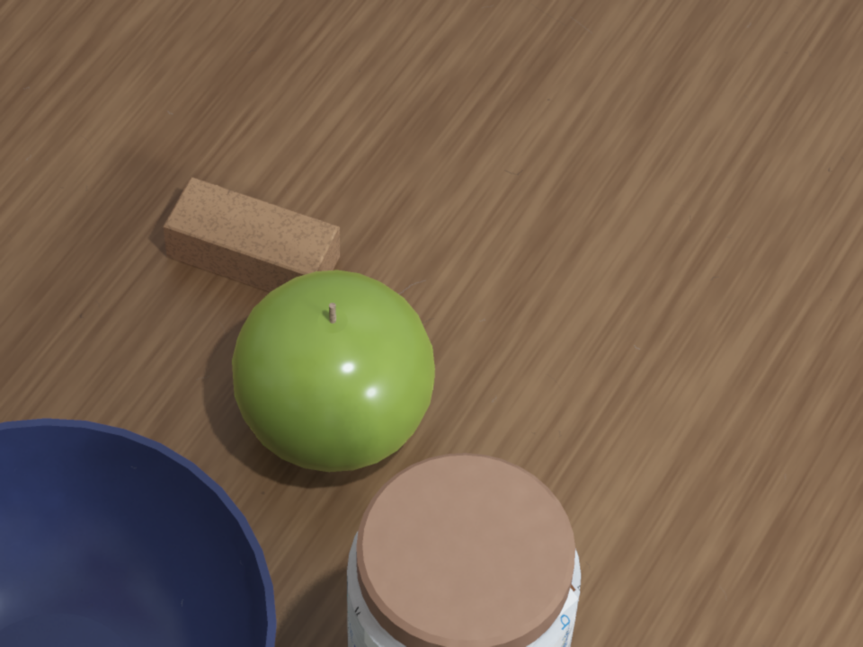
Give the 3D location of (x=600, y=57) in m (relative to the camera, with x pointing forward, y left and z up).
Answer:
(1.034, -0.074, 0.117)

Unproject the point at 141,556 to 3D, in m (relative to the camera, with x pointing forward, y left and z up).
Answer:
(0.876, 0.107, -0.086)

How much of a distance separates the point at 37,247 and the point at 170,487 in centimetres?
16.0

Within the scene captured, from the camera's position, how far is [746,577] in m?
0.898

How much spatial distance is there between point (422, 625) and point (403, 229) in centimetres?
26.7

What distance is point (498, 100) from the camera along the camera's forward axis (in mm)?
1020

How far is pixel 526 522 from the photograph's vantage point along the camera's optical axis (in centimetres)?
77.3

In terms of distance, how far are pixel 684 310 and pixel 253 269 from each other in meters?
0.176

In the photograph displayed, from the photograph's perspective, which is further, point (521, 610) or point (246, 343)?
point (246, 343)

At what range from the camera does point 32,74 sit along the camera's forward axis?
3.350 feet

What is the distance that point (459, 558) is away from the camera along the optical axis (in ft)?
2.511

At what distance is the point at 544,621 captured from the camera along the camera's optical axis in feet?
2.484

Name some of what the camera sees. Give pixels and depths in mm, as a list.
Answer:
- box (247, 237): 949 mm

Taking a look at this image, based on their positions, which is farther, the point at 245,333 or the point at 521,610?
the point at 245,333

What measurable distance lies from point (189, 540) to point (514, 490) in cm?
14.5

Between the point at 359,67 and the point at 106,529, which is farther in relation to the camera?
the point at 359,67

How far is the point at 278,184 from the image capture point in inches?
39.07

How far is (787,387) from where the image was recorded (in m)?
0.945
